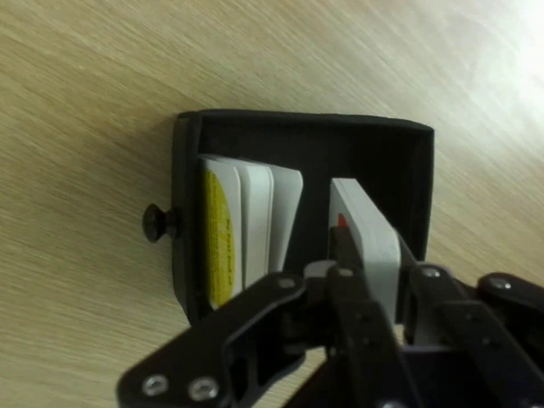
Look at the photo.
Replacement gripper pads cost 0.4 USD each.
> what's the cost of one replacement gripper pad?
One replacement gripper pad costs 0.4 USD.
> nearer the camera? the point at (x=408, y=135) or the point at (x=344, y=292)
The point at (x=344, y=292).
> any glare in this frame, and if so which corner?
Yes, there's a bright washed-out patch in the top right corner.
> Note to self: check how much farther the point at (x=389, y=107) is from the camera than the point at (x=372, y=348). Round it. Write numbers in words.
Twenty-five centimetres.
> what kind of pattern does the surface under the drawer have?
It has a light wood-grain pattern with fine streaks.
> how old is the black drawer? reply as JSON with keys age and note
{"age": null, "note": "can't tell the drawer's age from a photo"}
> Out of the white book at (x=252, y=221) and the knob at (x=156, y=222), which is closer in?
The white book.
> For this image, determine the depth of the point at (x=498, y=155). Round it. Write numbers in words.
Thirty-eight centimetres.
